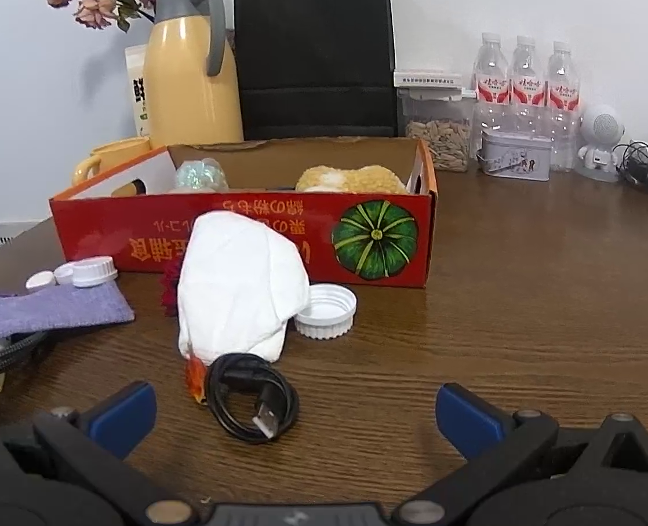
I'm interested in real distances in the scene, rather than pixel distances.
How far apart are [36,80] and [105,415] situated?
1.138m

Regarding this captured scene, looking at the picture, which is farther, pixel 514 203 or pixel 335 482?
pixel 514 203

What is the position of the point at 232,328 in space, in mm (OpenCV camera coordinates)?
(-52, 37, 238)

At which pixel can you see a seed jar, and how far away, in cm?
(438, 132), 60.6 cm

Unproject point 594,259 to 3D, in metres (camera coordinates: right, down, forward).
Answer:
(0.255, -0.007, 0.347)

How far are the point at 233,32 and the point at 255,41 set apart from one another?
55 mm

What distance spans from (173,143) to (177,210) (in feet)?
1.004

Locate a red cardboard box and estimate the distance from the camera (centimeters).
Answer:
(320, 216), 29.3 centimeters

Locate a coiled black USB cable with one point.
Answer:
[253,401]

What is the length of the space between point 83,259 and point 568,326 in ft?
1.318

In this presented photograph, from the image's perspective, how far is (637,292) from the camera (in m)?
0.290

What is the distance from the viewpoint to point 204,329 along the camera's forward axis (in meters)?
0.237

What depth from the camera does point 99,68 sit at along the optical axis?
2.670ft

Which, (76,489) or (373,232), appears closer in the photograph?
(76,489)

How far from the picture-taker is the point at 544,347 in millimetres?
237

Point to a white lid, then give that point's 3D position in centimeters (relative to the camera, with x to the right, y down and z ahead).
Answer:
[326, 310], at (0.1, 2.8, 25.6)

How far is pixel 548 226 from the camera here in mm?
420

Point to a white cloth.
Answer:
(239,289)

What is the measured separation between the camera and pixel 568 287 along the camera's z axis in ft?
0.996

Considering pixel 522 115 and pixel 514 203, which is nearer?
pixel 514 203

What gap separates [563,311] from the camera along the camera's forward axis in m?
0.272

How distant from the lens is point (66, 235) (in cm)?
34.5

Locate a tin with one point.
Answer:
(514,162)
